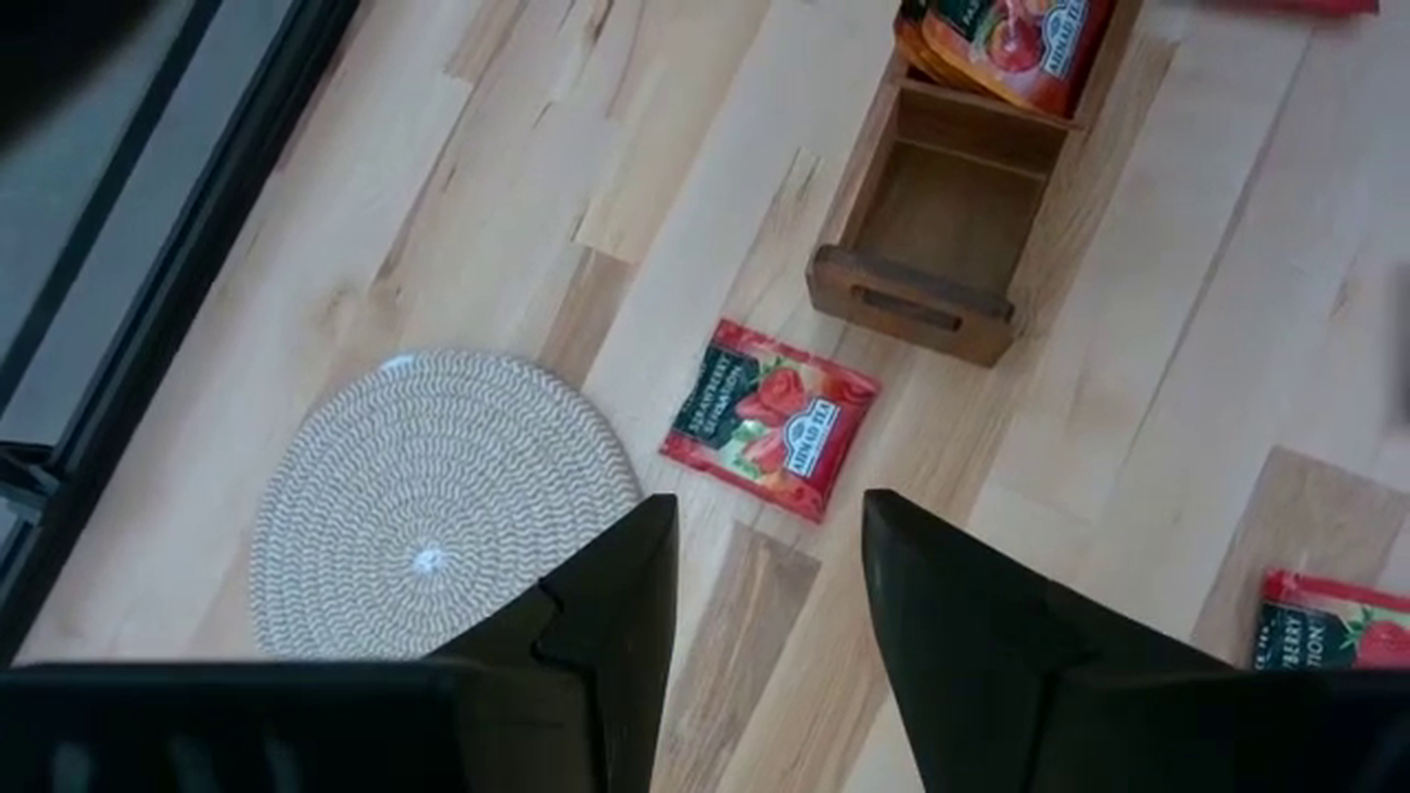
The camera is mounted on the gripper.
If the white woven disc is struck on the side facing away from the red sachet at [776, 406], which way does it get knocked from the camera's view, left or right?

Right.

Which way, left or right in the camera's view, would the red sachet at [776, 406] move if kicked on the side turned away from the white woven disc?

Left.

